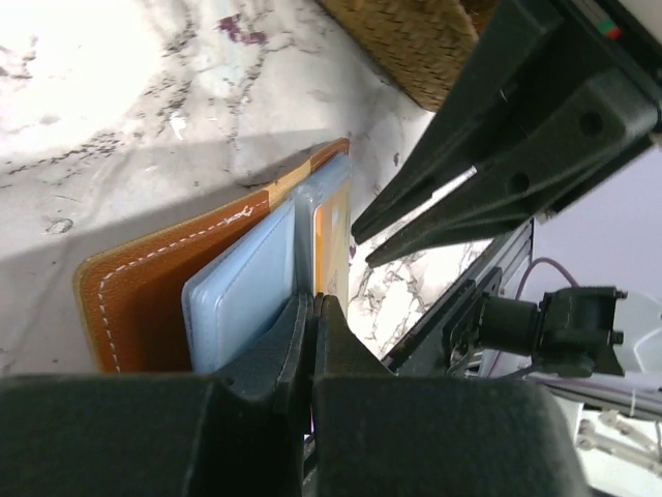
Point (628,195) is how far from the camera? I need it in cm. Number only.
61
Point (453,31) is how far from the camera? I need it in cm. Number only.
20
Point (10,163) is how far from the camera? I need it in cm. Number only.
11
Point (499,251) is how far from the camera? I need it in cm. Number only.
55
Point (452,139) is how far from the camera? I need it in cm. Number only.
17
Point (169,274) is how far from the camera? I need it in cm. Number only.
9
